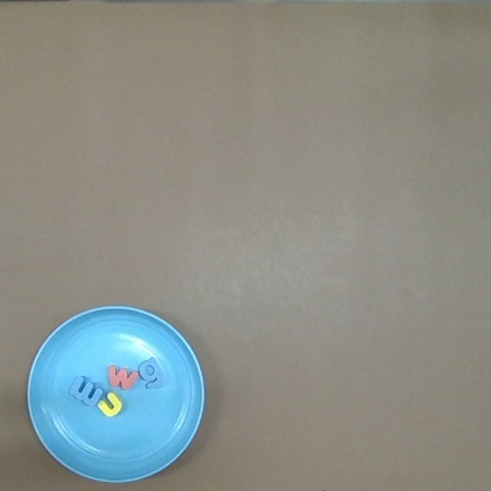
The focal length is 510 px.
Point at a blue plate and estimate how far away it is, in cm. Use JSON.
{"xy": [111, 356], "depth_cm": 58.2}
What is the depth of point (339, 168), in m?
0.59
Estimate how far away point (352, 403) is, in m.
0.58
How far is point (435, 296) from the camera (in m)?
0.58
